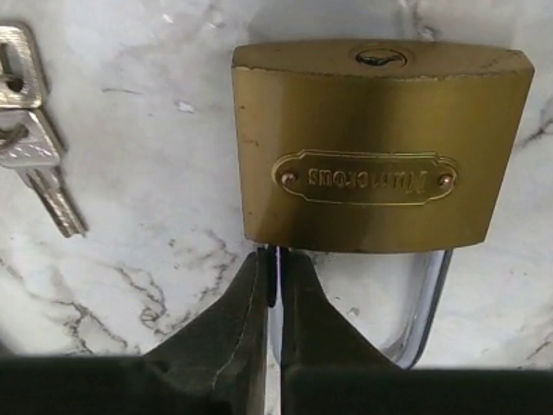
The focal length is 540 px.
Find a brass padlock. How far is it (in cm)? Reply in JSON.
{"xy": [376, 144], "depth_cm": 10.1}
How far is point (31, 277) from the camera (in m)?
0.160
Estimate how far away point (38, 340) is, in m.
0.179
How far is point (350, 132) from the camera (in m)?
0.100
